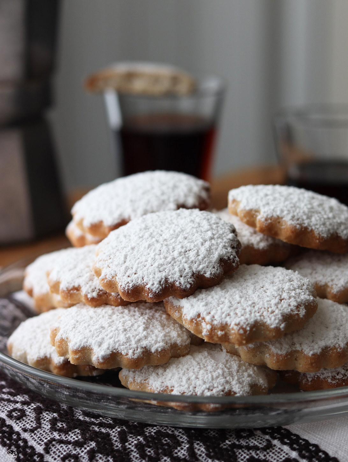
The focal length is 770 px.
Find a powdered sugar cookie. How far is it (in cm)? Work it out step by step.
Location: (200, 375)
Opposite edges: (120, 376), (276, 374)
Size in the image = sqrt((276 - 120)^2 + (376 - 374)^2) = 156 px
True size: about 5.8 cm
Depth = focal length * true size / size in the image = 770 * 5.8 / 156 = 28.6 cm
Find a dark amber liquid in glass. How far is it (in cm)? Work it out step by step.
Location: (168, 144)
Opposite edges: (120, 140), (213, 146)
Size in the image = sqrt((213 - 120)^2 + (146 - 140)^2) = 93 px
True size: about 5.7 cm
Depth = focal length * true size / size in the image = 770 * 5.7 / 93 = 47.2 cm
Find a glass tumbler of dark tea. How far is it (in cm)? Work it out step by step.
Location: (167, 129)
Opposite edges: (111, 136), (218, 121)
Size in the image = sqrt((218 - 111)^2 + (136 - 121)^2) = 108 px
True size: about 6.6 cm
Depth = focal length * true size / size in the image = 770 * 6.6 / 108 = 47.1 cm
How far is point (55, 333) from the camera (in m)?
0.298
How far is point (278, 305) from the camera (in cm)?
28.6
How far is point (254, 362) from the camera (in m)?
0.288
